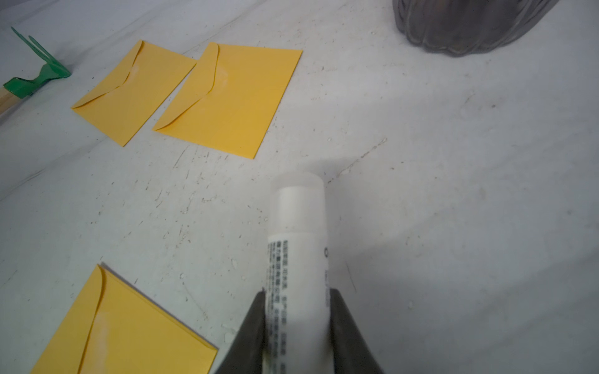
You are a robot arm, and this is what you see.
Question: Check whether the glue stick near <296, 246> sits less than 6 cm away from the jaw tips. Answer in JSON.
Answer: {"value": true}

